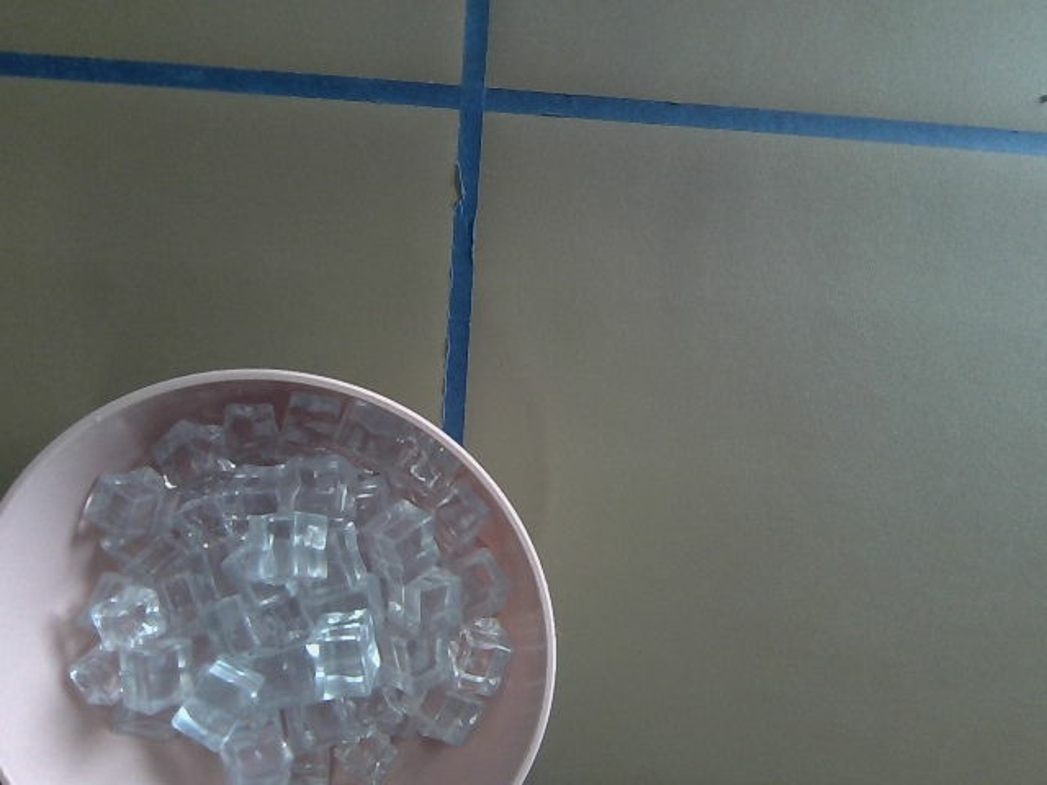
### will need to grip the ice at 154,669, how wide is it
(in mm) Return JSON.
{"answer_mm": 26}

